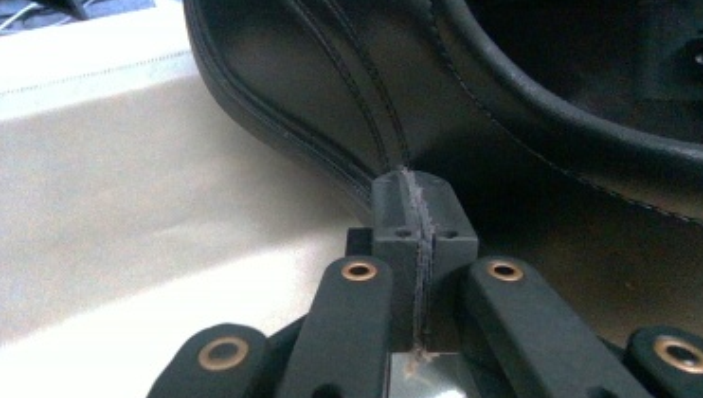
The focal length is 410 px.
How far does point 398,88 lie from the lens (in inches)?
3.80

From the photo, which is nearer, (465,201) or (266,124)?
(465,201)

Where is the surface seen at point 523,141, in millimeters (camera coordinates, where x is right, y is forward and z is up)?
(35, 81, 12)

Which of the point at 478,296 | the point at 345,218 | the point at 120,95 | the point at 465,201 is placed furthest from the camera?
the point at 120,95

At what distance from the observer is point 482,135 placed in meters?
0.087

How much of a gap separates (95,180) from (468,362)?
7.65 inches

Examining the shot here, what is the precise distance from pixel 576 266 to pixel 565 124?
3.5 cm

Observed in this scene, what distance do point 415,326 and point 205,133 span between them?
175mm

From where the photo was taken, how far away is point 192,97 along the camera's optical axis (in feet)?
0.786

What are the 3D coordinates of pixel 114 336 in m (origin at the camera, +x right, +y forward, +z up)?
(-0.087, 0.155, -0.050)

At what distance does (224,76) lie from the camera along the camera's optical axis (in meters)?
0.156

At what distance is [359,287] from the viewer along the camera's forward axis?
7.0 centimetres

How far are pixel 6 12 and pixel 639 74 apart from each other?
6.607 ft

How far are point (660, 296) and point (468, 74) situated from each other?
0.061 m

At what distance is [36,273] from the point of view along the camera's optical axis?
17.1 cm

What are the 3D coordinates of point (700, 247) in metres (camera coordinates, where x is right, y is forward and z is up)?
(0.064, 0.073, -0.009)

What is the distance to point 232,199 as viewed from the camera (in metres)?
0.193

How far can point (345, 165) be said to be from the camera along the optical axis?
133 millimetres

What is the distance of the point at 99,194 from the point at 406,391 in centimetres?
16.4

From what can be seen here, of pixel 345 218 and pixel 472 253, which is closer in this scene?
pixel 472 253

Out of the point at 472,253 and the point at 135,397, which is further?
the point at 135,397

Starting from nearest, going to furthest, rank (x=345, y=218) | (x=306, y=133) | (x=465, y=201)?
1. (x=465, y=201)
2. (x=306, y=133)
3. (x=345, y=218)

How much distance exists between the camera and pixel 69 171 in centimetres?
20.5
